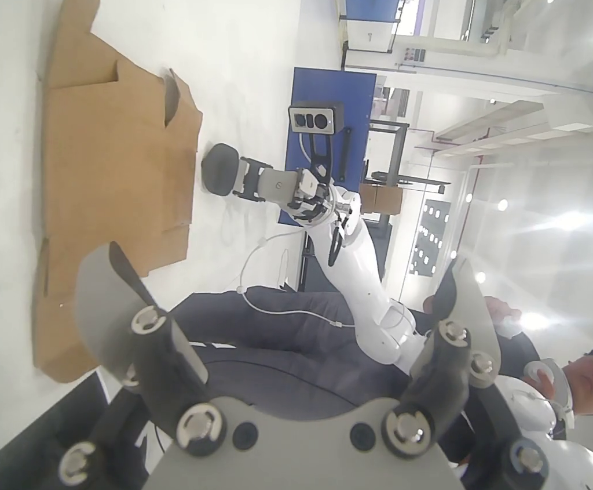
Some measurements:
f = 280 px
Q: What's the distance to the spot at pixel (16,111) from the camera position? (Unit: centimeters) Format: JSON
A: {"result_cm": 13.3}
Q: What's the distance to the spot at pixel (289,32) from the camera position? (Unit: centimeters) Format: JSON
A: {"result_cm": 54.3}
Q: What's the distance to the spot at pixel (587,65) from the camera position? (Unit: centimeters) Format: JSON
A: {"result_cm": 400.9}
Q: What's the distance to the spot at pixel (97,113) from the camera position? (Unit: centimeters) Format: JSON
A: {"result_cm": 17.3}
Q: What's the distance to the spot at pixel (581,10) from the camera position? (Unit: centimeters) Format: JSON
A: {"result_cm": 369.5}
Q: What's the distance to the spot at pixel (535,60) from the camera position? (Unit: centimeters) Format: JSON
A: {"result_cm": 435.6}
